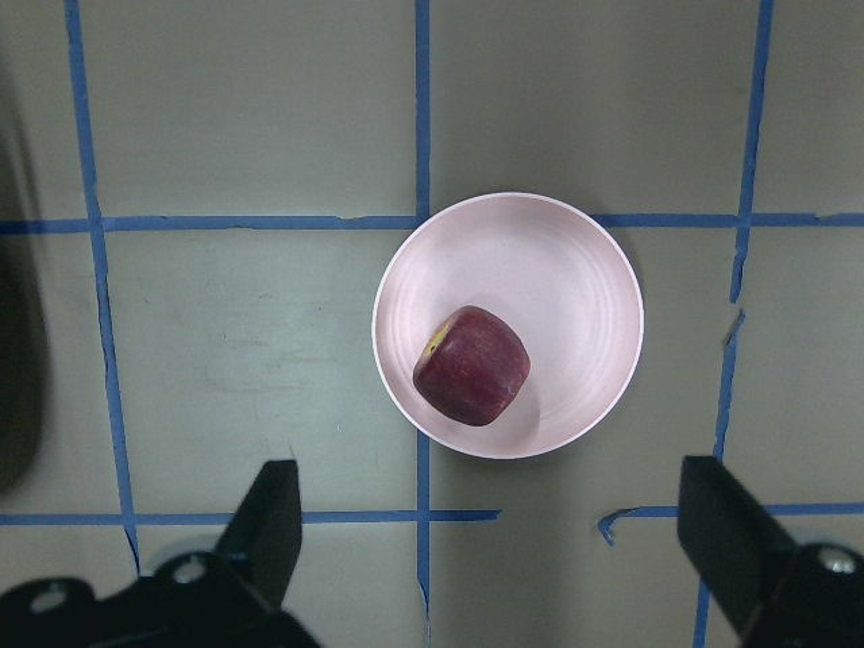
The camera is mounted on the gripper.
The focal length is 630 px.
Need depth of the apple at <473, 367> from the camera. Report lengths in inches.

Close to 16 in.

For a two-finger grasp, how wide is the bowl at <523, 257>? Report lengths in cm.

Approximately 19 cm.

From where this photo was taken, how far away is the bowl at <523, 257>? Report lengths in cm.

47 cm, roughly.

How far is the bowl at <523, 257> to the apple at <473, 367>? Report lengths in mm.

107 mm or so.

